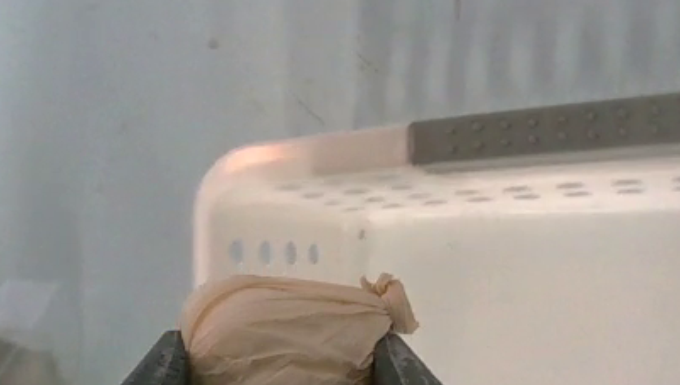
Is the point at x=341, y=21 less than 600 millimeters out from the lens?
yep
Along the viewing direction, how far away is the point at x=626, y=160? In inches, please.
The camera is 6.7 inches from the point at x=626, y=160.
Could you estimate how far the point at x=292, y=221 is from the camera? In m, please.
Approximately 0.237 meters.
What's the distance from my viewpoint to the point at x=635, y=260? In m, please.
Somewhere near 0.238 meters.
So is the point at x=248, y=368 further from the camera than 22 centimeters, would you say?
nope
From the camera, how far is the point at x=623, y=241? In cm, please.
The point at x=623, y=241 sits about 23.9 centimeters away.
